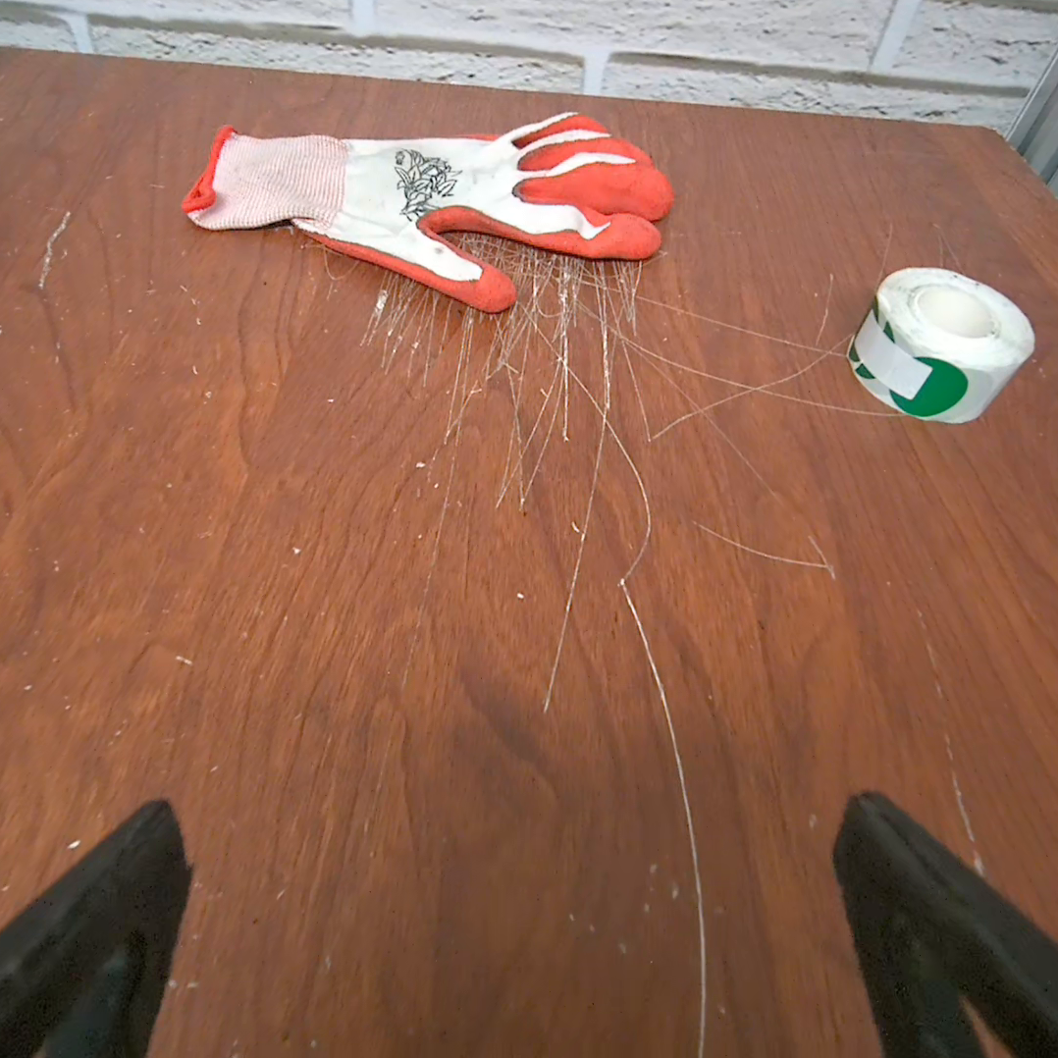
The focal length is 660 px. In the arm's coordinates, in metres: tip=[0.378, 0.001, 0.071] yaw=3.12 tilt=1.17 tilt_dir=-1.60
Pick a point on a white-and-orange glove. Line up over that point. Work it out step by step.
White-and-orange glove: at (433, 192)
Where the gripper would land: (499, 912)
Offset right in the picture ≈ -0.034 m
Offset up in the picture ≈ 0.262 m
Picture right, in the arm's axes = (cos(yaw), sin(yaw)) = (cos(3.12), sin(3.12)) = (-1.000, 0.022)
Picture up, in the arm's axes = (-sin(yaw), cos(yaw)) = (-0.022, -1.000)
Move = offset right × picture right + offset up × picture up = -0.034 × (-1.000, 0.022) + 0.262 × (-0.022, -1.000) = (0.028, -0.263) m
New position = tip + move = (0.378, 0.001) + (0.028, -0.263) = (0.406, -0.262) m
Distance to move = √(0.028² + (-0.263)²) = 0.264 m
Already lined up (within 0.02 m)? 0.264 ≥ 0.02, so no
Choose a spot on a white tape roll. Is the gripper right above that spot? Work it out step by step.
White tape roll: at (938, 340)
Where the gripper would land: (499, 912)
Offset right in the picture ≈ 0.154 m
Offset up in the picture ≈ 0.157 m
Picture right, in the arm's axes = (cos(yaw), sin(yaw)) = (cos(3.12), sin(3.12)) = (-1.000, 0.022)
Picture up, in the arm's axes = (-sin(yaw), cos(yaw)) = (-0.022, -1.000)
Move = offset right × picture right + offset up × picture up = 0.154 × (-1.000, 0.022) + 0.157 × (-0.022, -1.000) = (-0.157, -0.154) m
New position = tip + move = (0.378, 0.001) + (-0.157, -0.154) = (0.221, -0.153) m
Distance to move = √((-0.157)² + (-0.154)²) = 0.220 m
Lined up (within 0.02 m)? 0.220 ≥ 0.02, so no
